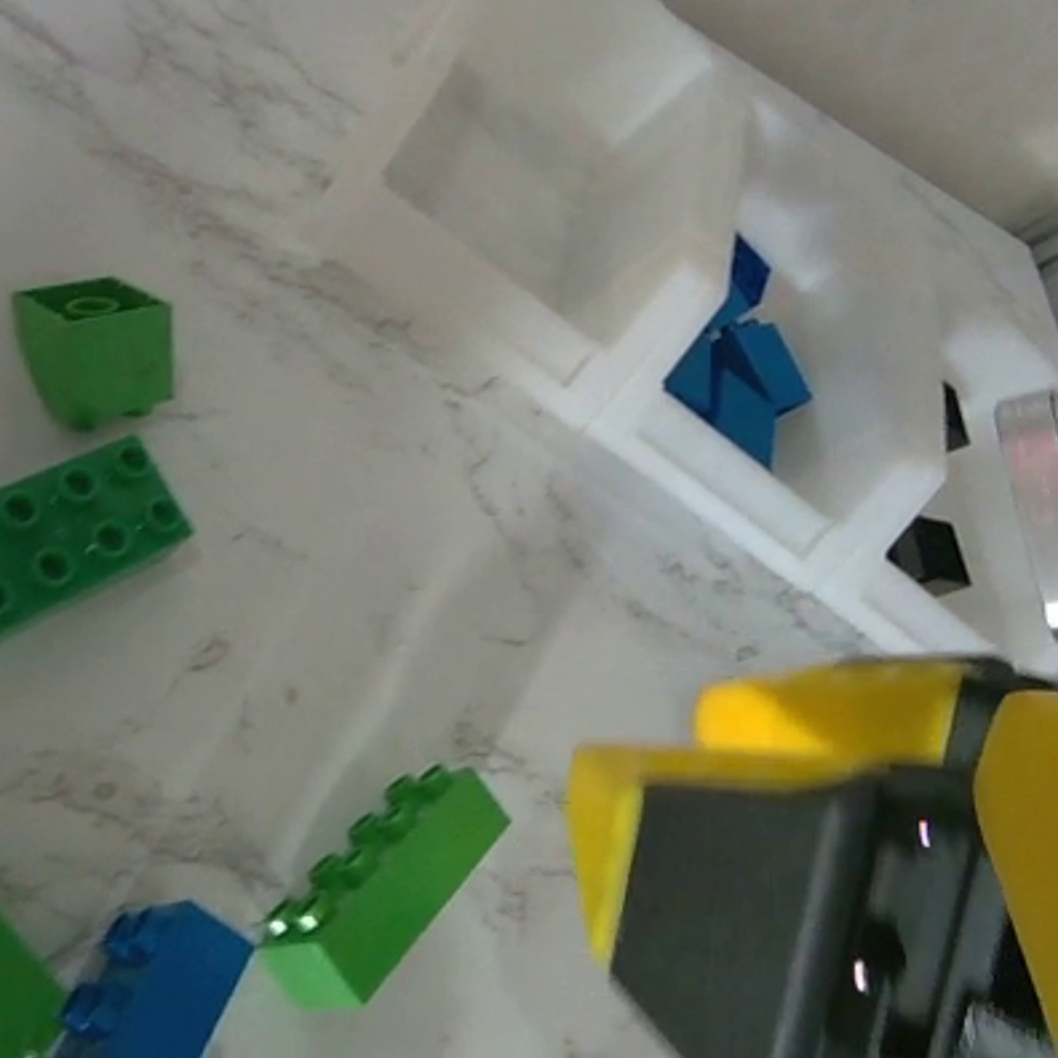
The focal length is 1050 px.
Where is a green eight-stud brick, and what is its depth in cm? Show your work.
Position in the image: (41, 546)
Edge pixels: (11, 485), (71, 598)
Apparent size = sqrt((71 - 11)^2 + (598 - 485)^2) = 128 px
Physical size: about 3.1 cm
Distance from the camera = focal length * physical size / apparent size = 1050 * 3.1 / 128 = 25.4 cm
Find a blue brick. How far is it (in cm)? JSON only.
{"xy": [156, 981], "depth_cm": 21.3}
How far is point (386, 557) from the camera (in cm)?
33.2
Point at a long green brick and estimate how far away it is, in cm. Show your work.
Position in the image: (383, 880)
Edge pixels: (284, 993), (482, 782)
Apparent size = sqrt((482 - 284)^2 + (993 - 782)^2) = 289 px
Physical size: about 6.9 cm
Distance from the camera = focal length * physical size / apparent size = 1050 * 6.9 / 289 = 25.1 cm
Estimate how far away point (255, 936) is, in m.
0.259
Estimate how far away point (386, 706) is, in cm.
30.8
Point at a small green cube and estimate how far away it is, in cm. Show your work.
Position in the image: (94, 348)
Edge pixels: (24, 365), (172, 342)
Apparent size = sqrt((172 - 24)^2 + (365 - 342)^2) = 150 px
Physical size: about 4.0 cm
Distance from the camera = focal length * physical size / apparent size = 1050 * 4.0 / 150 = 28.0 cm
